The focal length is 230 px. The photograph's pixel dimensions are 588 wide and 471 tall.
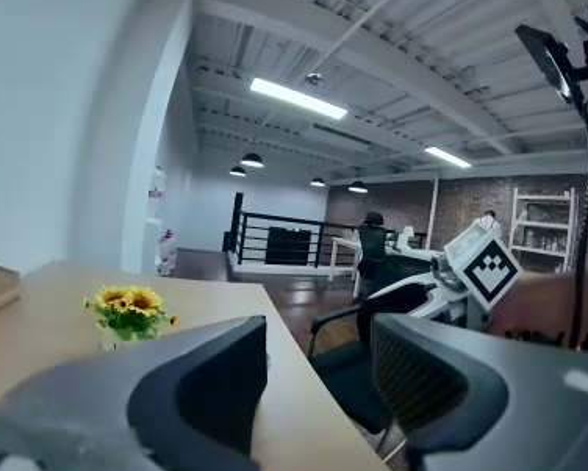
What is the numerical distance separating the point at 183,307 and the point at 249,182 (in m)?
4.230

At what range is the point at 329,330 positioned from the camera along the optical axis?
7.544ft

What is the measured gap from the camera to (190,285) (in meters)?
1.015

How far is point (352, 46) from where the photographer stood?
1613mm

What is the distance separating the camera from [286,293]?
320.2 centimetres

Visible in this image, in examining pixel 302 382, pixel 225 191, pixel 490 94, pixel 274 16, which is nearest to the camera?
pixel 302 382

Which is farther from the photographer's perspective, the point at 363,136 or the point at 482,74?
the point at 363,136

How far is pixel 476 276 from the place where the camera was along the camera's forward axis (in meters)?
0.215

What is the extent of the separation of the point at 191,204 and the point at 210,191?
1.572 feet

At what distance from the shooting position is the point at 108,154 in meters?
1.094

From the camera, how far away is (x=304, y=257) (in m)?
4.273

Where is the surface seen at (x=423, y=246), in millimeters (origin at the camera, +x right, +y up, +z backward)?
(2539, -278, -4337)

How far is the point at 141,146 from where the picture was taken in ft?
4.066

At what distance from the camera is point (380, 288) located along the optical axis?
1283 mm

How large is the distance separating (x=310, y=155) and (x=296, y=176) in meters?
0.531

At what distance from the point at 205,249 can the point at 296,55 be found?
3.966m

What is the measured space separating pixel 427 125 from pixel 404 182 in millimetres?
1448

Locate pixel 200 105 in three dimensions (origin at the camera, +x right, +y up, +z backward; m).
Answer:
(-1.906, 2.526, -4.104)

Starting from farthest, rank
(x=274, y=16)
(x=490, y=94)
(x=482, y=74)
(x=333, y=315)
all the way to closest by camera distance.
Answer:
1. (x=490, y=94)
2. (x=482, y=74)
3. (x=274, y=16)
4. (x=333, y=315)

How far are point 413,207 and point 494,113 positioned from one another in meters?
2.389

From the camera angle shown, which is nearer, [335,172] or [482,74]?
[482,74]

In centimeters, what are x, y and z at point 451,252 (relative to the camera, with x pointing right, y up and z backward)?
(19.8, -2.8, -26.7)

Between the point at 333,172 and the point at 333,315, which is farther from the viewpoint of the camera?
the point at 333,172
